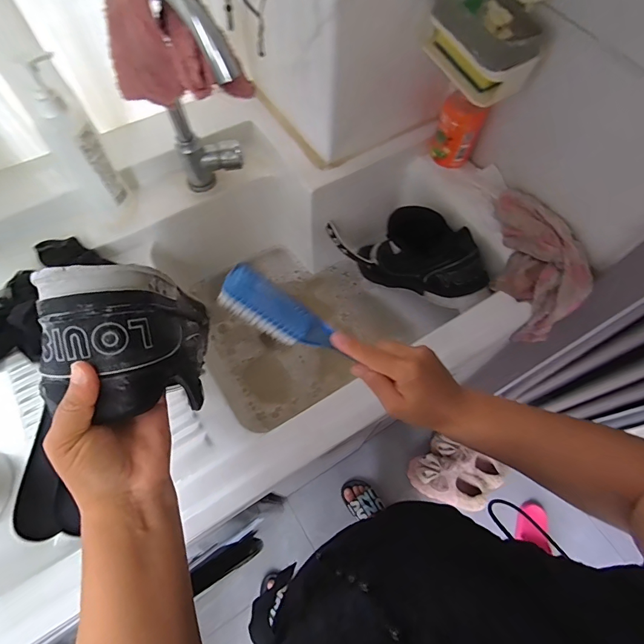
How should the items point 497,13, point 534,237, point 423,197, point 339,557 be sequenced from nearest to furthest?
point 339,557 → point 497,13 → point 534,237 → point 423,197

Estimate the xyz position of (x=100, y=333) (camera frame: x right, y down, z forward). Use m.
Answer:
(-0.149, 0.008, 0.267)

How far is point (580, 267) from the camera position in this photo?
54.2 centimetres

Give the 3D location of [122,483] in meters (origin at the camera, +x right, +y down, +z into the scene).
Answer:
(-0.138, 0.112, 0.273)

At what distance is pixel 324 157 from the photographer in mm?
621

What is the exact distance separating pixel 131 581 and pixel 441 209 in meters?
0.614

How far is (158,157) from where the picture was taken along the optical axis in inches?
25.50

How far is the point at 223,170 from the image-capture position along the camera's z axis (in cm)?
64.8

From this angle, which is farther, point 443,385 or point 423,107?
point 423,107

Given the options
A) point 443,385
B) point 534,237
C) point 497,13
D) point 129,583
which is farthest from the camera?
point 534,237

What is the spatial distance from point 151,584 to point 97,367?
153 millimetres

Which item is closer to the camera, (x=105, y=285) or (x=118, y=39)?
(x=105, y=285)

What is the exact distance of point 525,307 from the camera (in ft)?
1.786

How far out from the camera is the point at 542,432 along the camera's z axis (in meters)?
0.369

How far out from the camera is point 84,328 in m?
0.264

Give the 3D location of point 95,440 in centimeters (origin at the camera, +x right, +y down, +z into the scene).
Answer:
(-15.2, 7.9, 26.5)

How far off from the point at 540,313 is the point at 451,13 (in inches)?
15.07

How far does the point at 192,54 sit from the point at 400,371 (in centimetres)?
39.2

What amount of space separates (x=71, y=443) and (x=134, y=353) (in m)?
0.068

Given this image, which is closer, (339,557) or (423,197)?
(339,557)

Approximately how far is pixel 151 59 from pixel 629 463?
0.607 m

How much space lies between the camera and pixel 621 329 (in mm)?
1047

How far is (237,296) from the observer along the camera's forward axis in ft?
1.171
